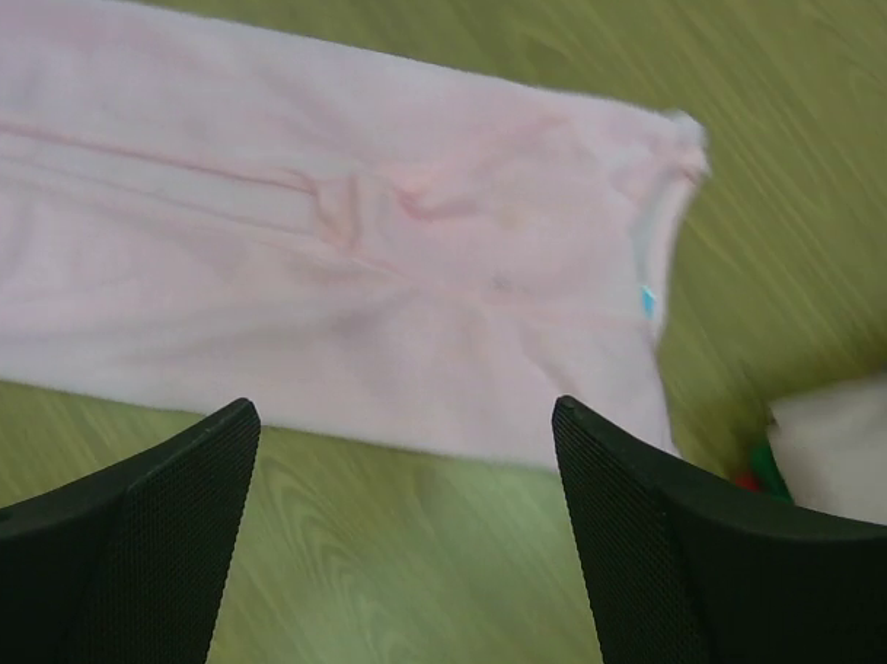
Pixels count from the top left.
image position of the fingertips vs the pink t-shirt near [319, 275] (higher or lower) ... lower
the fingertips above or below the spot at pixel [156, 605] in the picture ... above
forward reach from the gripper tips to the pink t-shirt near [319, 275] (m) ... 0.16
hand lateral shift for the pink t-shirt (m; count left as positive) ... 0.05
